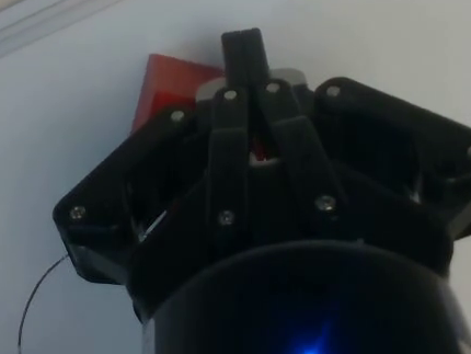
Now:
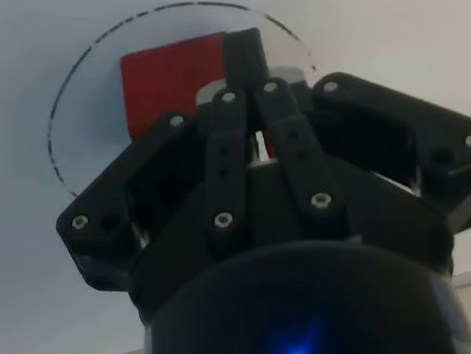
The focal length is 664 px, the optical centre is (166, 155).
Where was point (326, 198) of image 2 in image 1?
moved
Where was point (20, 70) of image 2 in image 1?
out of view
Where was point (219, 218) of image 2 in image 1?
moved
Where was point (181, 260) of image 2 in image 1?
moved
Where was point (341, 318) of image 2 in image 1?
on the gripper
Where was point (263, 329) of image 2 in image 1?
on the gripper
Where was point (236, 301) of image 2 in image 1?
on the gripper
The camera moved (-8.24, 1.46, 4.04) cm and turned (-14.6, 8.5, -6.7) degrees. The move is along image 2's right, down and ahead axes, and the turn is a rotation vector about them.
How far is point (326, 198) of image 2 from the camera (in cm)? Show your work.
Match in image 1: it moved, so can't triangulate
Estimated depth ≈ 13.3 cm
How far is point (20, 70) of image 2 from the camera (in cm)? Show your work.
Match in image 1: out of view, so can't triangulate
Estimated depth ≈ 29.5 cm
